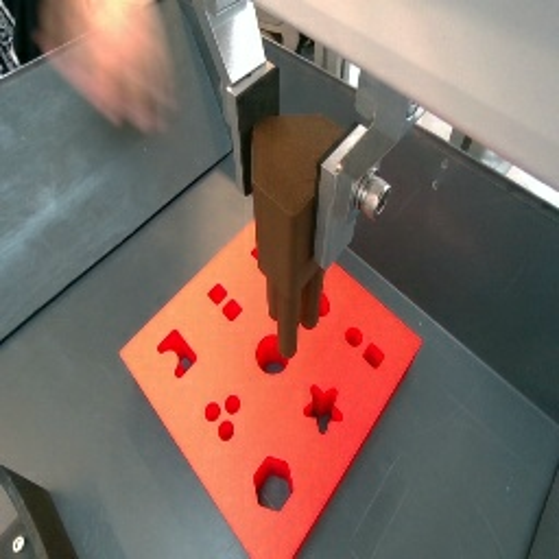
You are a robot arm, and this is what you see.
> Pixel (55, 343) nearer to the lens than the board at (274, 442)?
no
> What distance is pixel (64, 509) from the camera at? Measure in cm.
33.8cm
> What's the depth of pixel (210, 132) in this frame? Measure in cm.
56.5cm
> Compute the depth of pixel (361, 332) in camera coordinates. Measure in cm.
36.6cm
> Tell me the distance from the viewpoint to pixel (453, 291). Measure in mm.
390mm
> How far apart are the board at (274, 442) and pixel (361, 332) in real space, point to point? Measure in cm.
12.8cm
